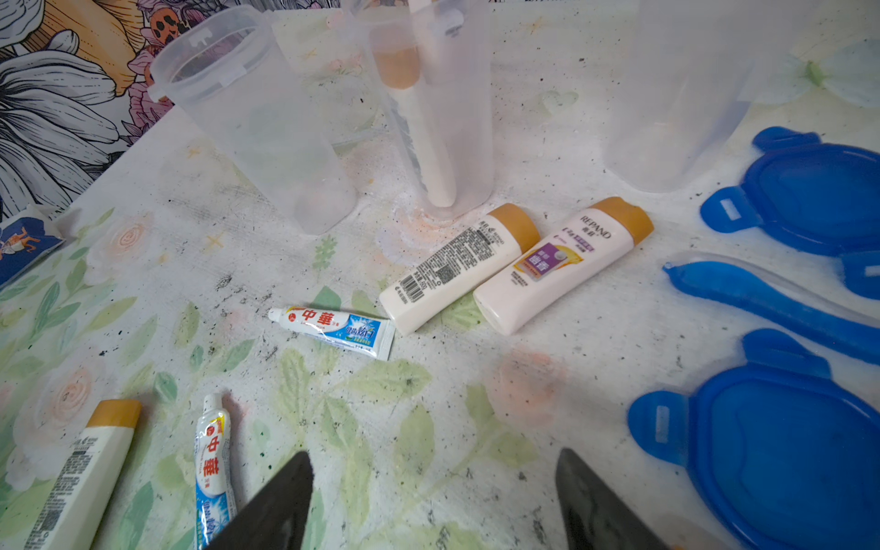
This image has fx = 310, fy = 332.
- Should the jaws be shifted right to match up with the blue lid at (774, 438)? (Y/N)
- Y.
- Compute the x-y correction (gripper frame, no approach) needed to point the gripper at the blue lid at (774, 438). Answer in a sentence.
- Shift 0.164 metres right and 0.039 metres down.
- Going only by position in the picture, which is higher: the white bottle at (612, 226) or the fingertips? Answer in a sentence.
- In the picture, the white bottle at (612, 226) appears higher than the fingertips.
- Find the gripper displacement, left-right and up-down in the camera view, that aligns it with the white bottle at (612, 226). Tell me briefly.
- Just 0.114 metres right and 0.033 metres up.
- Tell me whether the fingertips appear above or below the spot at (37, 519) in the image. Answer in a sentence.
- In the image, the fingertips are above the spot at (37, 519).
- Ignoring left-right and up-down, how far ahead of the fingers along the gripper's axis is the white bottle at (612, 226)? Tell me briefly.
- 0.131 metres or so.
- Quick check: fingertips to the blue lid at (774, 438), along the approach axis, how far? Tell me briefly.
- Roughly 0.041 metres.
